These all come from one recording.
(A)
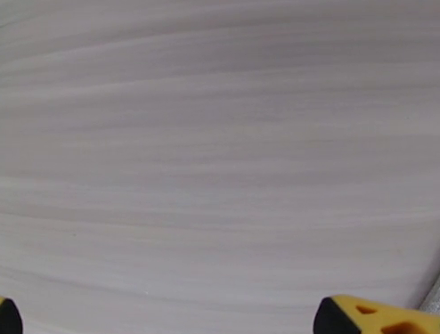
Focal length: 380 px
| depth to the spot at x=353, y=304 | 8.9 cm. |
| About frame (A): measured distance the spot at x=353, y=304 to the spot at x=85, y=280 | 33.1 cm. |
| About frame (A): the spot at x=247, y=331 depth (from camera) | 31.7 cm. |
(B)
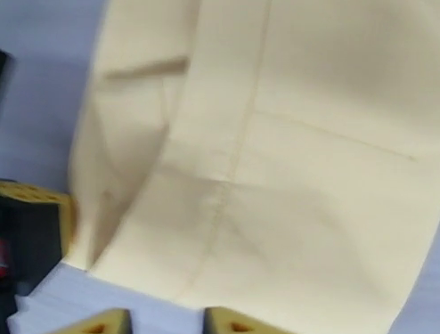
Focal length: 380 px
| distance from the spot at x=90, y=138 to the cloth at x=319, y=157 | 14.0 cm. |
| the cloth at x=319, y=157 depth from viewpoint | 21.2 cm. |
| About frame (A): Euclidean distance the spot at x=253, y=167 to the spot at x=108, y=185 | 14.9 cm. |
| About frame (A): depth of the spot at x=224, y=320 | 32.3 cm. |
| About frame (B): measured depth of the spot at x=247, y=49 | 20.9 cm. |
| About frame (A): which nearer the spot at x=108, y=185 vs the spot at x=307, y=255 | The spot at x=307, y=255. |
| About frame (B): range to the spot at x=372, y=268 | 21.6 cm. |
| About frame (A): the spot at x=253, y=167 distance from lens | 34.8 cm. |
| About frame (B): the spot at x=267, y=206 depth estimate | 21.9 cm. |
